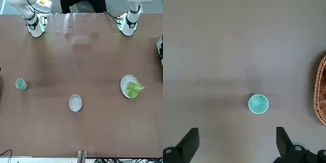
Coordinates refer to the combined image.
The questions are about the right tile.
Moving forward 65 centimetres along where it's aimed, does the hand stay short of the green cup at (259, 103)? No.
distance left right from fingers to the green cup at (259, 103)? 2.5 inches right.
